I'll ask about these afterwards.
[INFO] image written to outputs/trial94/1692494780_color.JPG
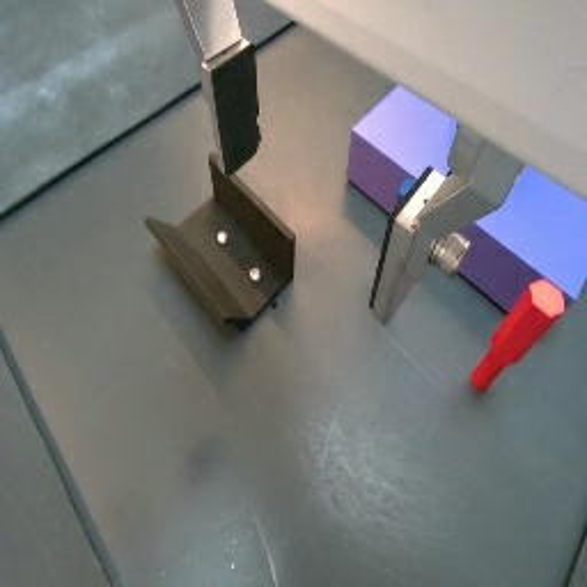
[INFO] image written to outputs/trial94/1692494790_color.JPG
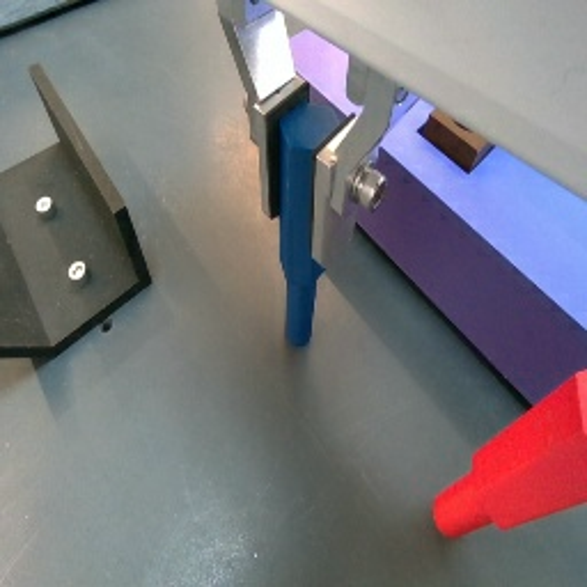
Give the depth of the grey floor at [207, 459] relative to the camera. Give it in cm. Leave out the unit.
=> 17.0
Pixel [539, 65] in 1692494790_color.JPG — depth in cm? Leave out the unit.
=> 5.5
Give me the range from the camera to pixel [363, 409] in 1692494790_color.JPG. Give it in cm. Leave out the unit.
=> 18.3
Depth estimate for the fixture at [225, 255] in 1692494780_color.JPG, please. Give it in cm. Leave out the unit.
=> 36.1
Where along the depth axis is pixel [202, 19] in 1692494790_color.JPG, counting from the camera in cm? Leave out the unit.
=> 34.4
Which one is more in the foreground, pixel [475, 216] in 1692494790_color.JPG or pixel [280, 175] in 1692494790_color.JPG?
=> pixel [280, 175] in 1692494790_color.JPG
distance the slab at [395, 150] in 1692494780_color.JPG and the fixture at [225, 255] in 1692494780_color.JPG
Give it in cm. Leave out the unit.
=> 18.8
